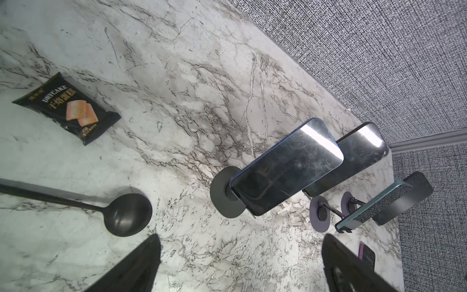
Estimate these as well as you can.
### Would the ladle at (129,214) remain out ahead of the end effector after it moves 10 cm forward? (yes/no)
No.

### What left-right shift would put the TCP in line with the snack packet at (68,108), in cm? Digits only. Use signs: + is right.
-19.4

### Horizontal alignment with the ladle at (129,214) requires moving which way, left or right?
left

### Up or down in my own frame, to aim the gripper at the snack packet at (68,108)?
up

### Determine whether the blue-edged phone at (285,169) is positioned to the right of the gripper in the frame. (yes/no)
Yes.

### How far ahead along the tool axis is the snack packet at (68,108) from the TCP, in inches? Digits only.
4.9

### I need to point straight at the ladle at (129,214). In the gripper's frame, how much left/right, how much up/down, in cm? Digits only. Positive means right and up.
(-13.3, -6.8)

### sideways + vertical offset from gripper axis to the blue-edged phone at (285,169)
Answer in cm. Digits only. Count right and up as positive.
(6.1, -2.9)

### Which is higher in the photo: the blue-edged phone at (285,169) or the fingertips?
The blue-edged phone at (285,169).

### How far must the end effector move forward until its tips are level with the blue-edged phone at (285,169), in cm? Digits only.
11.5

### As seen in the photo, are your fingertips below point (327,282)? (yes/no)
No.

